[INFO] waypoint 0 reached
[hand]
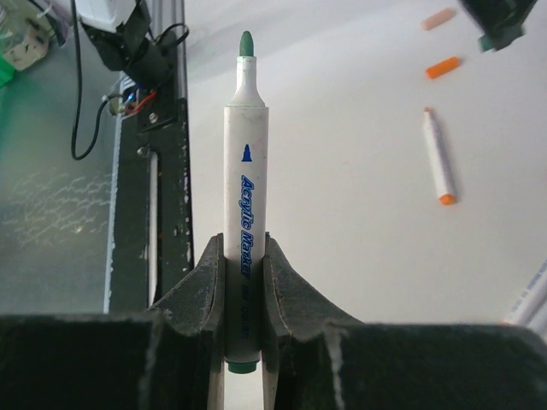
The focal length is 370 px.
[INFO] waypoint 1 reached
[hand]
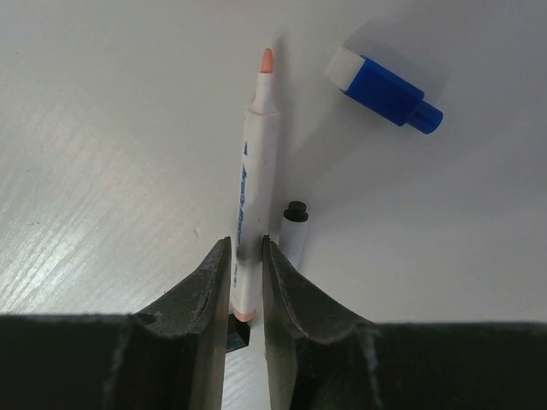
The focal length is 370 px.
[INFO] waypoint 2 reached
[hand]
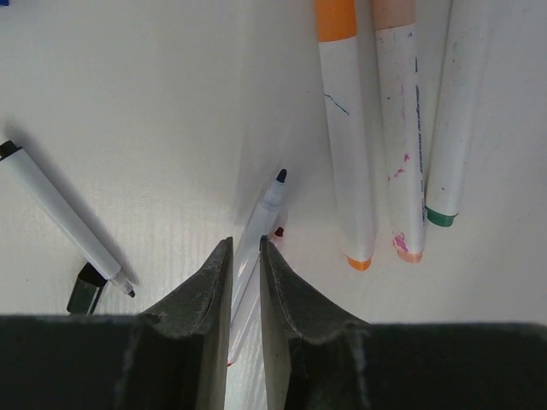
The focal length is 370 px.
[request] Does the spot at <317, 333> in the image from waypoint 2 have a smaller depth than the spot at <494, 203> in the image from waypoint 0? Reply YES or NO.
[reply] YES
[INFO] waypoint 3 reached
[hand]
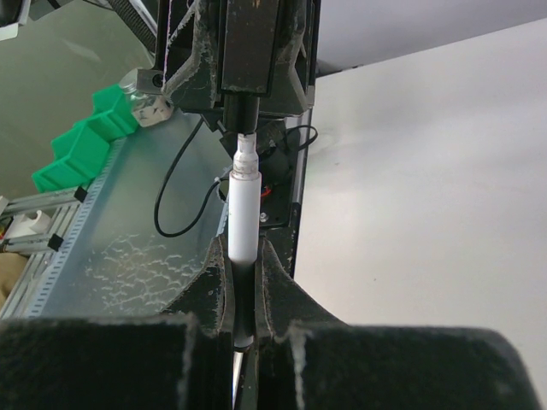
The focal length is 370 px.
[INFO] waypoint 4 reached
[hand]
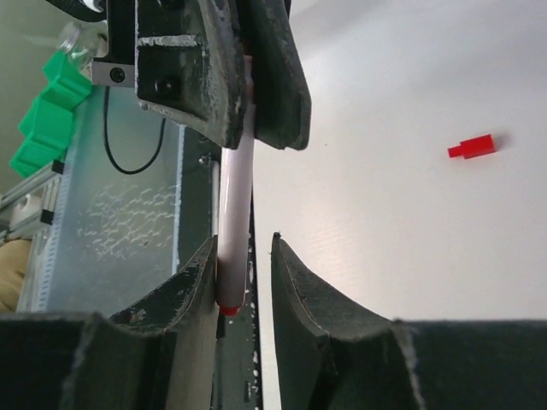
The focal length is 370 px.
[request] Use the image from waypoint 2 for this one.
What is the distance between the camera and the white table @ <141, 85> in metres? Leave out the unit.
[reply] 0.133
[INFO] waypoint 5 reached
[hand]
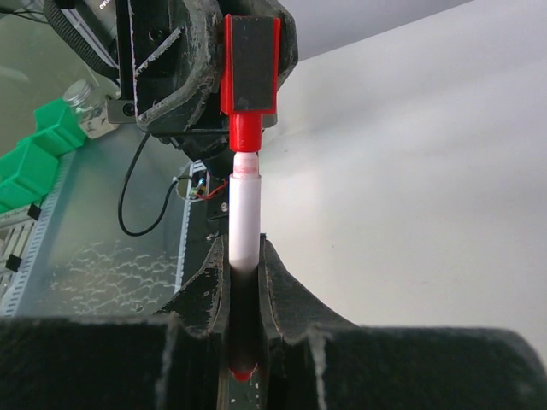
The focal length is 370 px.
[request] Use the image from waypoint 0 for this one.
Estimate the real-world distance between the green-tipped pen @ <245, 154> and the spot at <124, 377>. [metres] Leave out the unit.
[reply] 0.079
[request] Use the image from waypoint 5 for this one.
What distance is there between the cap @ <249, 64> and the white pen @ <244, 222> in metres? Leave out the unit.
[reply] 0.044
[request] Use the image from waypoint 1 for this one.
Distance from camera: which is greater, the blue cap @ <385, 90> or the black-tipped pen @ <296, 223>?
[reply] black-tipped pen
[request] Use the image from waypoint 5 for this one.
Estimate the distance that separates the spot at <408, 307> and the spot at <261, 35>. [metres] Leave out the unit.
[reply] 0.390
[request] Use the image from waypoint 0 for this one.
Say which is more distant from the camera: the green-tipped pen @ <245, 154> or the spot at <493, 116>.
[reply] spot at <493, 116>
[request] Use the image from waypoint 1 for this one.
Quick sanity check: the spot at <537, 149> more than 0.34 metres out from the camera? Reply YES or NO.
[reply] NO
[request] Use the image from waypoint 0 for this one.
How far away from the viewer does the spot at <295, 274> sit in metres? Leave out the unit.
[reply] 0.106
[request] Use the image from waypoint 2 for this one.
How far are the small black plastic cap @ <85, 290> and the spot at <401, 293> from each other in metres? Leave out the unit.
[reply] 0.147
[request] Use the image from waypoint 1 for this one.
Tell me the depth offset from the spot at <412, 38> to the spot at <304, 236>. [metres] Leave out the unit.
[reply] 0.030
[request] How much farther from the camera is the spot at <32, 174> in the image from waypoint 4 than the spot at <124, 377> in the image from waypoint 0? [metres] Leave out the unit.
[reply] 0.805
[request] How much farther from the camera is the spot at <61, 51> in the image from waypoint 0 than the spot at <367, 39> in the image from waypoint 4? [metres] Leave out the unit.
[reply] 0.318
